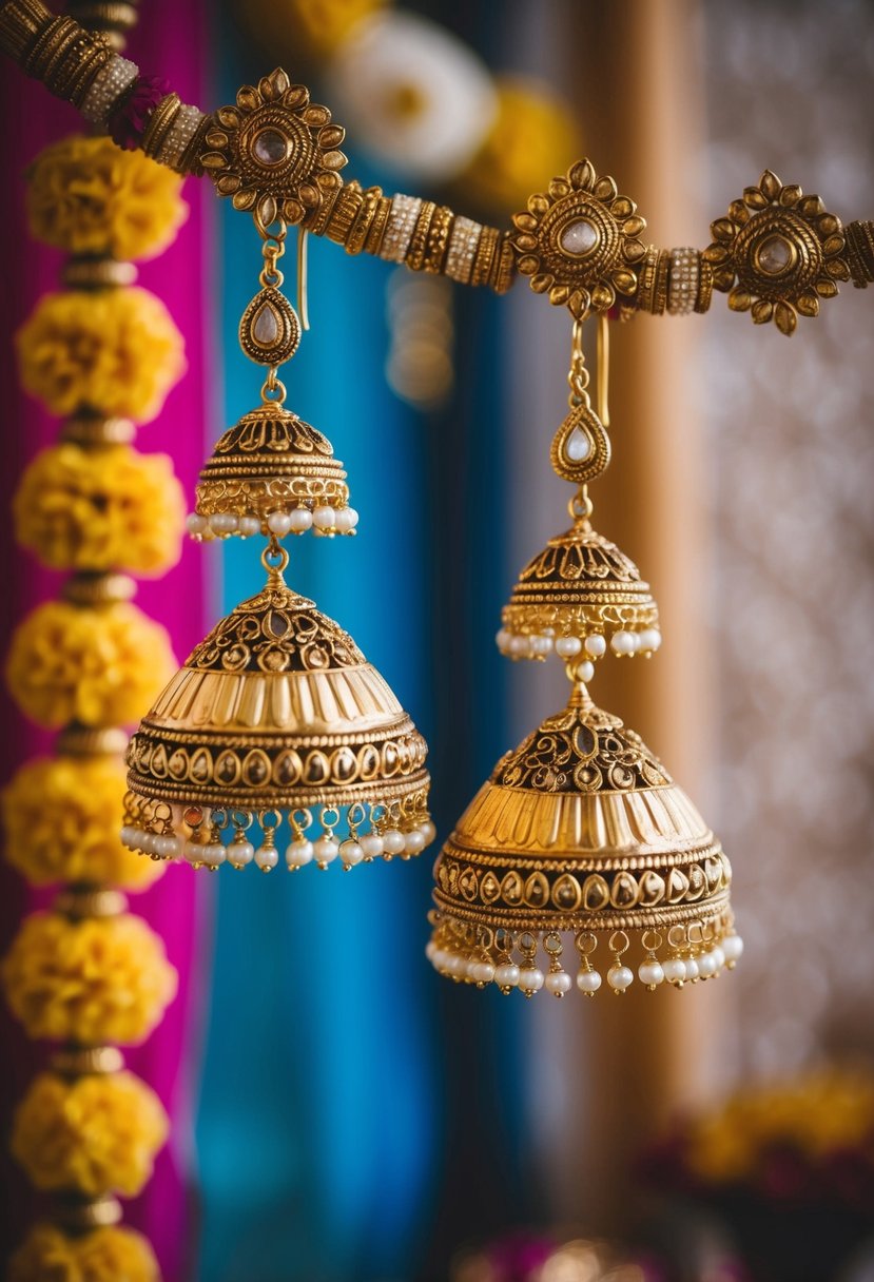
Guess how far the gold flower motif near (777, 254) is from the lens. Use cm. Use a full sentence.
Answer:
The depth of the gold flower motif near (777, 254) is 22.6 cm.
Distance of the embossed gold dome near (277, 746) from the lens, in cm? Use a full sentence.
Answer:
The distance between the lens and the embossed gold dome near (277, 746) is 21.7 cm.
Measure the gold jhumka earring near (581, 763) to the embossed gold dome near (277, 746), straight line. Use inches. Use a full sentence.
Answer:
The real-world distance between the gold jhumka earring near (581, 763) and the embossed gold dome near (277, 746) is approximately 1.4 in.
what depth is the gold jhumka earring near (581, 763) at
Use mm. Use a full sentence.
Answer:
From the viewpoint of this photo, the gold jhumka earring near (581, 763) is 224 mm away.
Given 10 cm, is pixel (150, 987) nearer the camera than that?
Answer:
no
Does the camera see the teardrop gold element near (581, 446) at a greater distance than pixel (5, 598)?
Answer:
no
